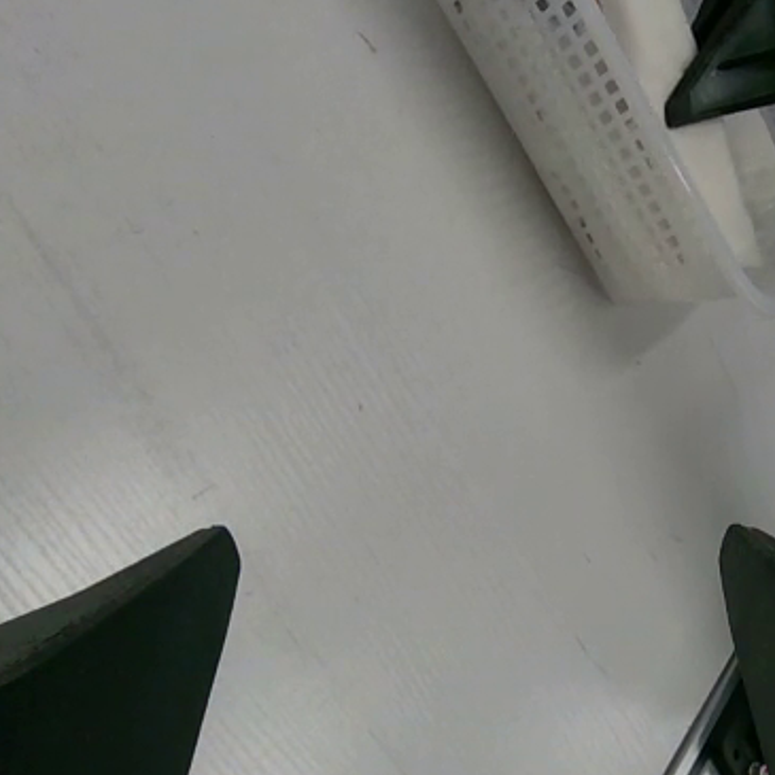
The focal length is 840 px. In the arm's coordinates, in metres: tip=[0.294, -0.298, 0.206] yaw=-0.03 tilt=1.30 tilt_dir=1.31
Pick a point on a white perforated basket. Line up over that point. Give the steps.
White perforated basket: pixel (529, 22)
Going straight down, the gripper lands at: (113, 627)
Offset right in the image ~ 0.144 m
Offset up in the image ~ 0.304 m
Image right, in the arm's axes = (cos(yaw), sin(yaw)) = (cos(-0.03), sin(-0.03)) = (1.000, -0.030)
Image up, in the arm's axes = (-sin(yaw), cos(yaw)) = (0.030, 1.000)
Move = offset right * image right + offset up * image up = 0.144 * (1.000, -0.030) + 0.304 * (0.030, 1.000) = (0.153, 0.300) m
New position = tip + move = (0.294, -0.298) + (0.153, 0.300) = (0.447, 0.002) m
Length of the move = sqrt(0.153**2 + 0.300**2) = 0.337 m
Lined up already (within 0.02 m)? 0.337 >= 0.02, so no
